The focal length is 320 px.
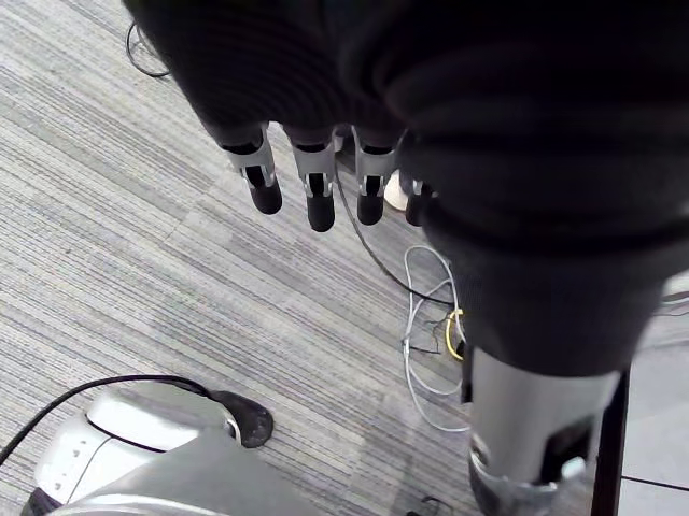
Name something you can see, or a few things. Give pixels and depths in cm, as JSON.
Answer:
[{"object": "grey plank floor", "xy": [128, 258], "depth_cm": 54.1}]

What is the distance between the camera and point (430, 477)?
0.592 metres

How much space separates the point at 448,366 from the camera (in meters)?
0.677

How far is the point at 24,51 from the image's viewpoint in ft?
1.861

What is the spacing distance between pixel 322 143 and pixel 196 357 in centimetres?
52.3

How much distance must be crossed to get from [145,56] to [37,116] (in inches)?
9.24

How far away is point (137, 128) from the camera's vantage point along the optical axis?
24.18 inches

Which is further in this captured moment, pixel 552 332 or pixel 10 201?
pixel 10 201

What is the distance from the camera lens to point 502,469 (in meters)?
0.073

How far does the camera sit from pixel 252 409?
0.514 m

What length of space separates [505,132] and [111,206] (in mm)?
680

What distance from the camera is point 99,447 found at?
0.242 m

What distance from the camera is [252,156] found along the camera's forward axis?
0.364 ft

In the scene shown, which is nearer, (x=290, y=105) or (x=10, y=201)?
(x=290, y=105)

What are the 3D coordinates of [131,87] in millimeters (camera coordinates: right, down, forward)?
(-433, -359, 630)

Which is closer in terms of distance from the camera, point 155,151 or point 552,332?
point 552,332

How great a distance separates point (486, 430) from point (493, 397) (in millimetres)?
11

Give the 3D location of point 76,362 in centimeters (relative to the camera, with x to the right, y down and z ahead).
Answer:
(-40.3, 13.4, 47.2)
